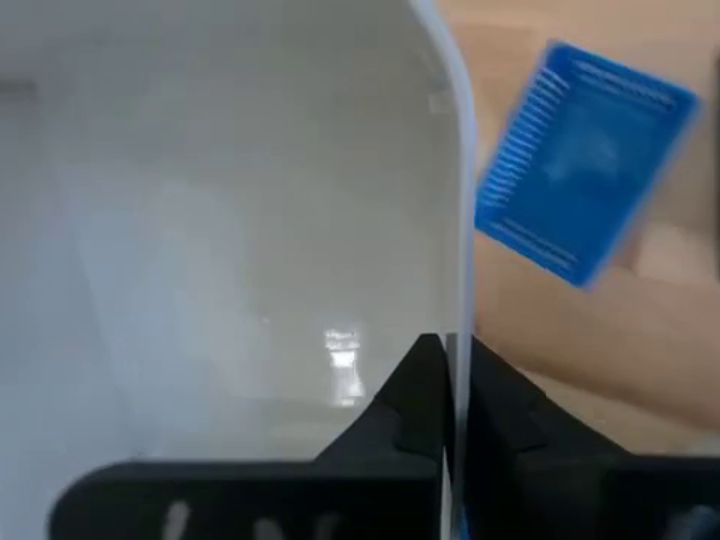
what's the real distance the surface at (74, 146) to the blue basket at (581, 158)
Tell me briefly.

I'd say 36.0 cm.

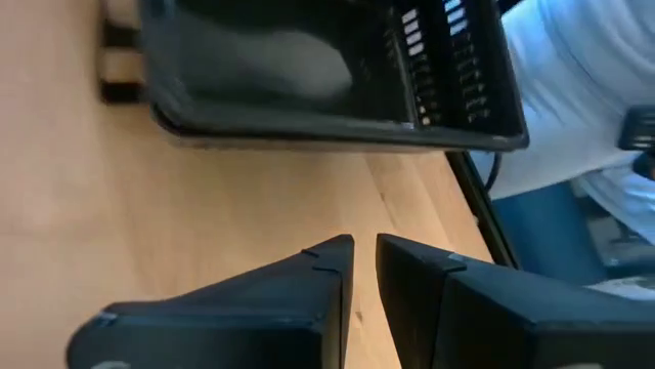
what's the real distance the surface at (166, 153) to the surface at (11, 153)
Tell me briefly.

I'd say 5.4 cm.

